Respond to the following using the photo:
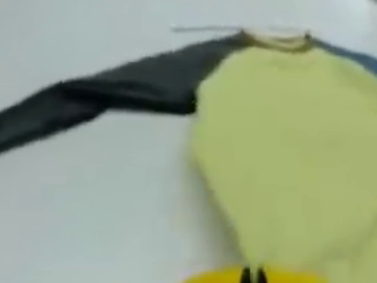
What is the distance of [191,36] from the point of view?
458 millimetres

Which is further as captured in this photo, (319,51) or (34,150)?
(319,51)

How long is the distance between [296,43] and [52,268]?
44.3cm

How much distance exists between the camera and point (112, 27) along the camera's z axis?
19.59 inches

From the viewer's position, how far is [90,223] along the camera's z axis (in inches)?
8.43

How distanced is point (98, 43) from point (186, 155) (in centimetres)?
28.9

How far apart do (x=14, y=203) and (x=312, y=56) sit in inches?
16.67

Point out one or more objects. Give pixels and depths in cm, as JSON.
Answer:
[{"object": "white round table", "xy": [5, 234], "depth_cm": 20.2}, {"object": "thin pale strip", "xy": [213, 29], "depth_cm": 48.5}, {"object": "grey sleeve", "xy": [74, 103], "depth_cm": 31.2}]

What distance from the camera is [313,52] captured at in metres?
0.405

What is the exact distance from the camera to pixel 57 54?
1.395 feet

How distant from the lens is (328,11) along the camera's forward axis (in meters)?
0.617

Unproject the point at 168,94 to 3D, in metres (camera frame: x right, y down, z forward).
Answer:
(-0.022, -0.052, 0.323)

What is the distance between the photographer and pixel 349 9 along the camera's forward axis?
26.63 inches

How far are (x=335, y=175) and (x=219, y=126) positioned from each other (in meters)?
0.115

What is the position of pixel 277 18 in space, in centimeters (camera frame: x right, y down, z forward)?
(17.1, -25.2, 54.3)

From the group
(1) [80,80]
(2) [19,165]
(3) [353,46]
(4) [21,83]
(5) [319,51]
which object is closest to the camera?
(2) [19,165]

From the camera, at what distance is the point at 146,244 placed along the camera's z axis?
202mm

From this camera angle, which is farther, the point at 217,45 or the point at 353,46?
the point at 353,46
